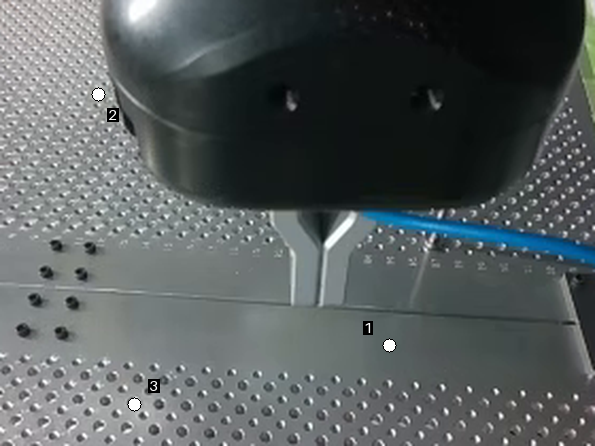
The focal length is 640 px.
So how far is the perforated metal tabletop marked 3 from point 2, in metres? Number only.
0.388
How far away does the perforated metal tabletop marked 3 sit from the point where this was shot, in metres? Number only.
0.471
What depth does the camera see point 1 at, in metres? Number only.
0.515
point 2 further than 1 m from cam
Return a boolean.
false
